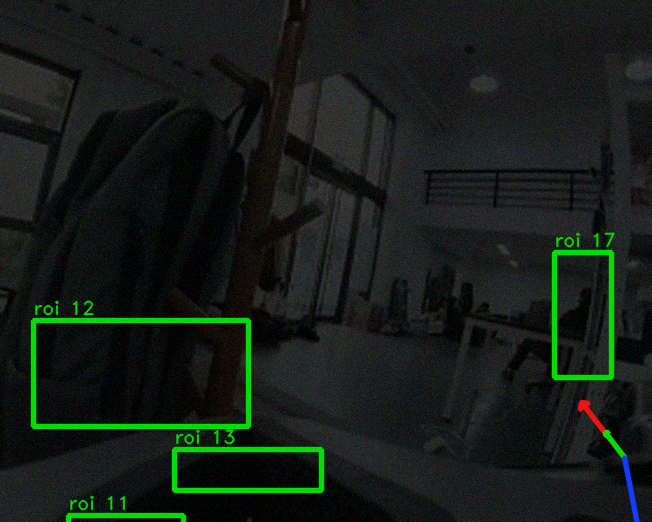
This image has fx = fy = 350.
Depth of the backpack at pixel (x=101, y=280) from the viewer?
0.21m

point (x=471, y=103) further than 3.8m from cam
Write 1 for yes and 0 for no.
1

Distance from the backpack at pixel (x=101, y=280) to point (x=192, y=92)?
3.49m

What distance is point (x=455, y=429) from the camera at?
2.13m

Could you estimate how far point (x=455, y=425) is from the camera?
2.21m

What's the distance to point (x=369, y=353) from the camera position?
4.17m

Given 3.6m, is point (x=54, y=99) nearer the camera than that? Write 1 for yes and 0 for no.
1

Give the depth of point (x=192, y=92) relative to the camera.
3.05m

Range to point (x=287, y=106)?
0.37m

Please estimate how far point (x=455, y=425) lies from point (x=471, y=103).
6.23m

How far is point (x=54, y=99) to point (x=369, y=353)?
4.24m

